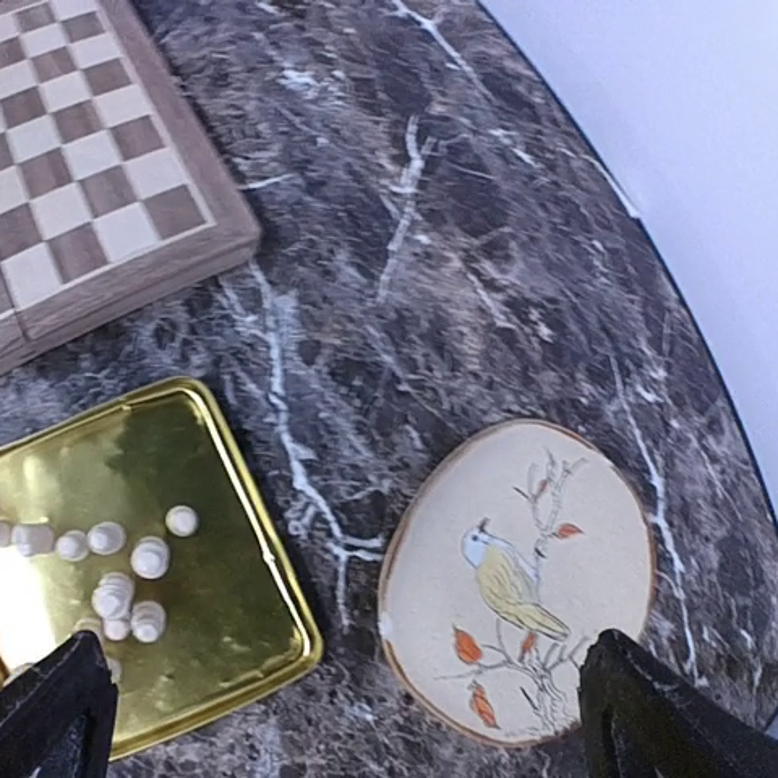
**How far is it from the fingertips to the painted plate near column 524, row 551?
A) 105.7 cm
B) 12.7 cm
C) 25.7 cm
D) 52.1 cm**
C)

**how far till the fingertips are even with the gold tray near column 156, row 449
A) 93.4 cm
B) 54.0 cm
C) 31.3 cm
D) 18.1 cm**
D)

